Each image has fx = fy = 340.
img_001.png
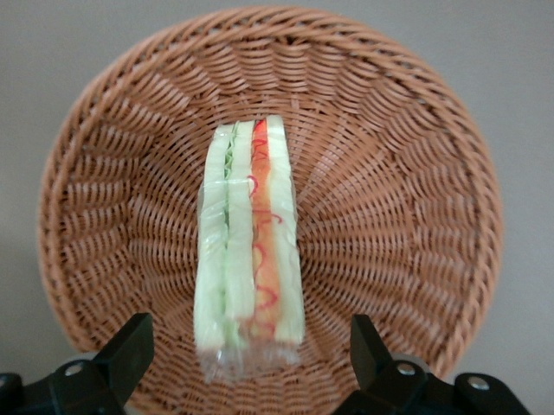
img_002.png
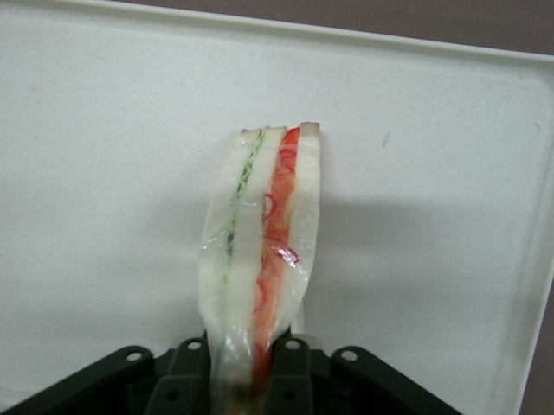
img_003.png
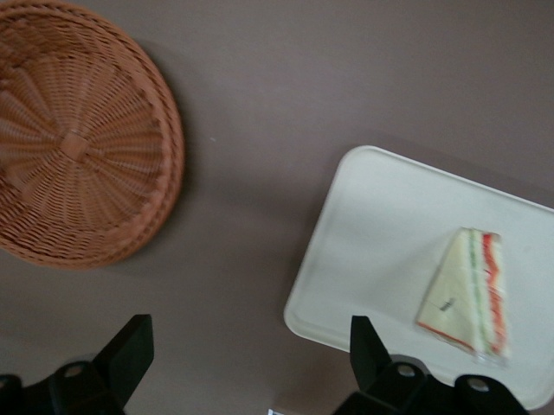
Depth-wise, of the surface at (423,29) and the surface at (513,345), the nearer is the surface at (423,29).
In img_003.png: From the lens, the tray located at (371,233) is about 422 millimeters away.
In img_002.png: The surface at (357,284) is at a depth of 220 millimeters.
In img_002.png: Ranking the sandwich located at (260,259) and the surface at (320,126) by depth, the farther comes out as the surface at (320,126).
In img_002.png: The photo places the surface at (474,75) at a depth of 199 millimeters.
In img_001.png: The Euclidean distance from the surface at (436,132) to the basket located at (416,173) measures 36 millimeters.
